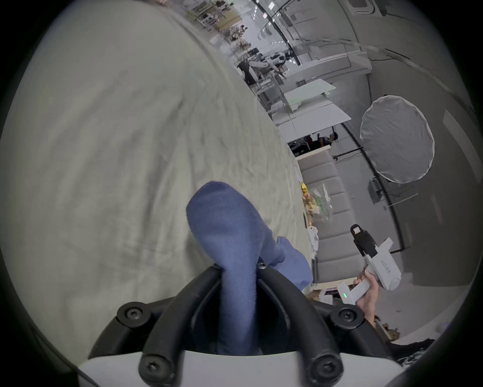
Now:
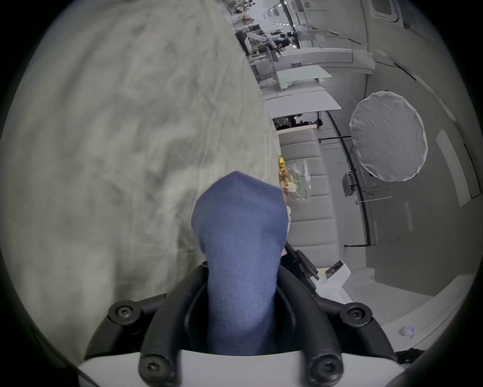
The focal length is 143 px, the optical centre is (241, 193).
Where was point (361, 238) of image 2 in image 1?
[395, 243]
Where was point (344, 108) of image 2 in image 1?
[355, 116]
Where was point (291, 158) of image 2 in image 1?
[311, 181]
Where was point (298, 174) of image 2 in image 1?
[319, 196]
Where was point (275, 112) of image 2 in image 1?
[290, 135]
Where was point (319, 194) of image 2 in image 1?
[340, 211]
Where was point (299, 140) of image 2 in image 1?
[317, 163]
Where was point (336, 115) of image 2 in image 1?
[350, 124]
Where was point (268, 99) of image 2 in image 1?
[281, 123]
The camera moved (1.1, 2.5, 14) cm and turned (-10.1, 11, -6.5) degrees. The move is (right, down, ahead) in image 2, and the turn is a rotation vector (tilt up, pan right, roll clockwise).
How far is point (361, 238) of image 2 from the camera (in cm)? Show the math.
In image 1: (395, 243)
Lens distortion: too large to triangulate
Depth ~ 422.8 cm
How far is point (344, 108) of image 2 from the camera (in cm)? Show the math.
In image 1: (355, 116)
Lens distortion: too large to triangulate
Depth ~ 531.5 cm
